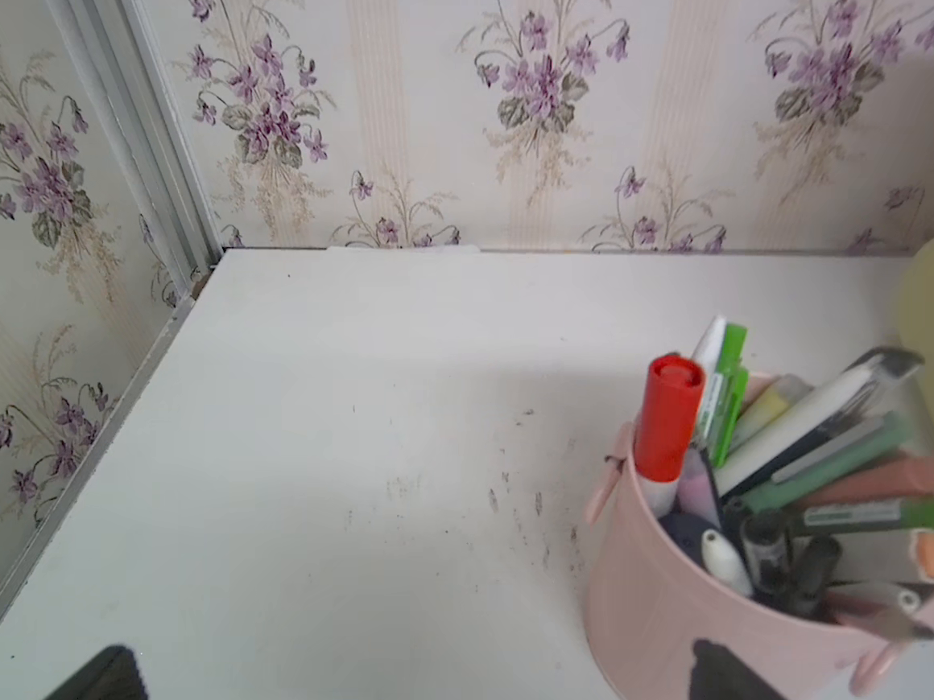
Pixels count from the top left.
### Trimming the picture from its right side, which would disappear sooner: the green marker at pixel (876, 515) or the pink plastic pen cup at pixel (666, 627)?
the green marker

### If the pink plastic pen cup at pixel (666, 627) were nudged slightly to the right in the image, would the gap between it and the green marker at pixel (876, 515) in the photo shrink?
yes

